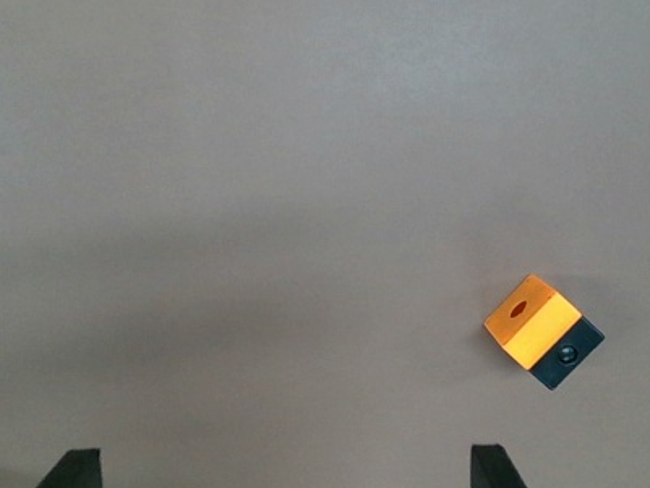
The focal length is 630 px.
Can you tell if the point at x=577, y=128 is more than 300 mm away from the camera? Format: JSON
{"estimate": true}

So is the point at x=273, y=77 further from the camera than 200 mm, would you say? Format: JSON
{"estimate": true}

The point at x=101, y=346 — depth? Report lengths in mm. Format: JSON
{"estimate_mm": 649}

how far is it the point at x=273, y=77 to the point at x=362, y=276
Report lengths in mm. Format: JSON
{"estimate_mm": 214}

